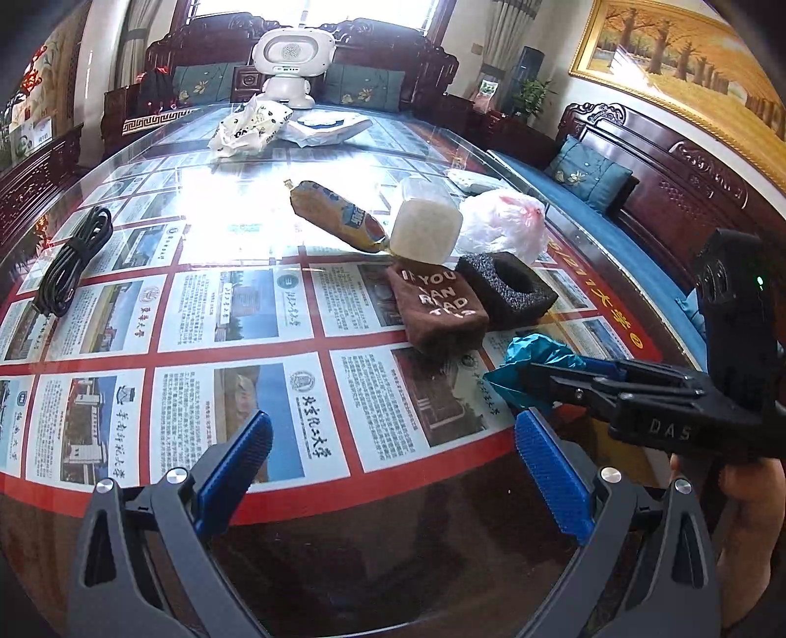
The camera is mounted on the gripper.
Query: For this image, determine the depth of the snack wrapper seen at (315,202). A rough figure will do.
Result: Roughly 22 centimeters
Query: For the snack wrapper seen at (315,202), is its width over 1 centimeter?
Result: Yes
